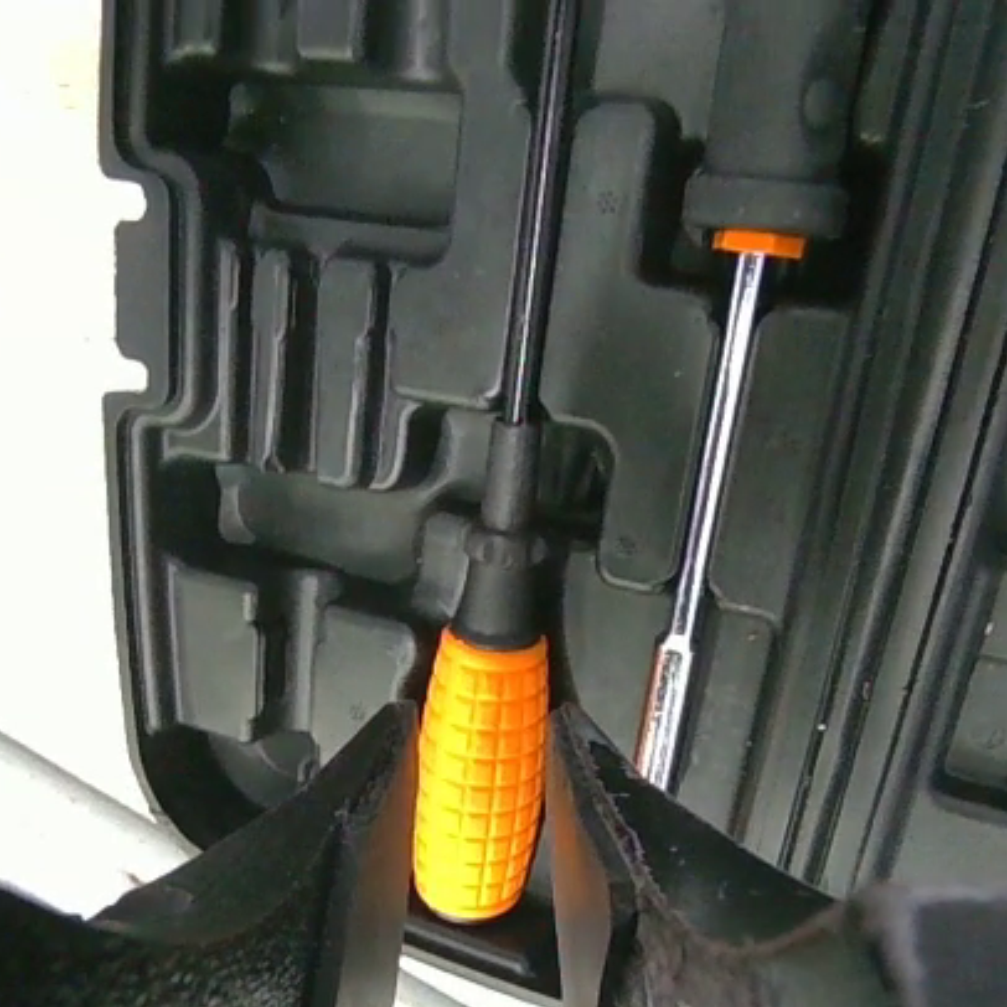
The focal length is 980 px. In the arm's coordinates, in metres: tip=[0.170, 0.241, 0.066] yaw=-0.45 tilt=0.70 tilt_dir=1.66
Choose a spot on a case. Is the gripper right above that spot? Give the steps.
Case: at (985, 638)
Spot straight below the gripper: (573, 644)
Error right in the picture ~ 0.069 m
Error up in the picture ~ 0.012 m
Picture right, in the arm's axes = (cos(yaw), sin(yaw)) = (cos(-0.45), sin(-0.45)) = (0.900, -0.435)
Picture up, in the arm's axes = (-sin(yaw), cos(yaw)) = (0.435, 0.900)
Move = error right * picture right + error up * picture up = 0.069 * (0.900, -0.435) + 0.012 * (0.435, 0.900) = (0.067, -0.019) m
Goal = tip + move = (0.170, 0.241) + (0.067, -0.019) = (0.237, 0.222) m
Length of the move = sqrt(0.067**2 + (-0.019)**2) = 0.070 m
Lined up (within 0.02 m)? 0.070 >= 0.02, so no
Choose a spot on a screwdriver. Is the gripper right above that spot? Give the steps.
Screwdriver: at (765, 192)
Spot straight below the gripper: (573, 644)
Error right in the picture ~ 0.032 m
Error up in the picture ~ 0.079 m
Picture right, in the arm's axes = (cos(yaw), sin(yaw)) = (cos(-0.45), sin(-0.45)) = (0.900, -0.435)
Picture up, in the arm's axes = (-sin(yaw), cos(yaw)) = (0.435, 0.900)
Move = error right * picture right + error up * picture up = 0.032 * (0.900, -0.435) + 0.079 * (0.435, 0.900) = (0.063, 0.057) m
Goal = tip + move = (0.170, 0.241) + (0.063, 0.057) = (0.233, 0.298) m
Length of the move = sqrt(0.063**2 + 0.057**2) = 0.085 m
Lined up (within 0.02 m)? 0.085 >= 0.02, so no
